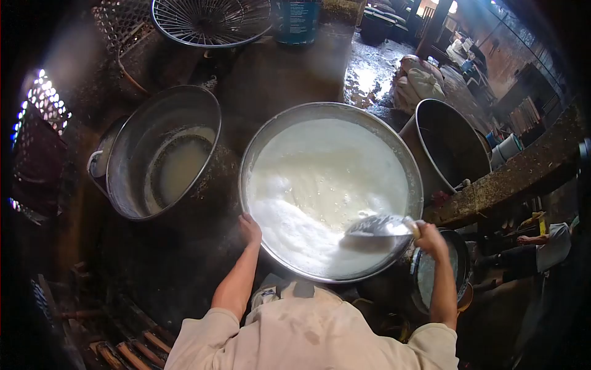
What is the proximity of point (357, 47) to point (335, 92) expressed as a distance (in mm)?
1822

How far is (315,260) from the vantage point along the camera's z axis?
0.682m

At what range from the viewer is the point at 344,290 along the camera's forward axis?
49.48 inches

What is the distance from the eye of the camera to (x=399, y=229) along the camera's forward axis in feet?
1.664

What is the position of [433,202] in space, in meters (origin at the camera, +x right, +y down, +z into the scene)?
(0.761, 0.087, 0.910)

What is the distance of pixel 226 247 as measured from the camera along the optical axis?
123.8 cm

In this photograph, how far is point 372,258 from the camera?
67.8 centimetres

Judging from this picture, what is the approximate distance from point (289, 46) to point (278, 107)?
0.499 meters

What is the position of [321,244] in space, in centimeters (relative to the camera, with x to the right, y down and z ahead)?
(7.5, 22.5, 72.3)

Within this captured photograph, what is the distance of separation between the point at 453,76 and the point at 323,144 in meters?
4.049

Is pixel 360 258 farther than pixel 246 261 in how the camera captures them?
Yes

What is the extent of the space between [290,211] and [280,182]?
0.452 ft

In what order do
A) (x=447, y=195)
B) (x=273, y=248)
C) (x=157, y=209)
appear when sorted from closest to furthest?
(x=273, y=248)
(x=447, y=195)
(x=157, y=209)

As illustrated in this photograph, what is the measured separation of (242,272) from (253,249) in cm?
9.3

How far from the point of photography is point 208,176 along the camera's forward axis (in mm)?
741

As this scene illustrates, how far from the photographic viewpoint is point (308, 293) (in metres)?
0.445

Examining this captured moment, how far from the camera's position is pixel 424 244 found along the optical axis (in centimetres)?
42.3

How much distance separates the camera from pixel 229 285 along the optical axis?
37.7 centimetres

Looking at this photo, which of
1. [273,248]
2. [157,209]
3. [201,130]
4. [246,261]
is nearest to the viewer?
[246,261]

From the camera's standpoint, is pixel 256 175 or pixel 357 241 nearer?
pixel 357 241

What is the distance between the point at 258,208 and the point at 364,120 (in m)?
0.658

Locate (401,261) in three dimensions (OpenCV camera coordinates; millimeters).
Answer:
(440, 328, 712)

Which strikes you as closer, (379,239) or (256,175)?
(379,239)
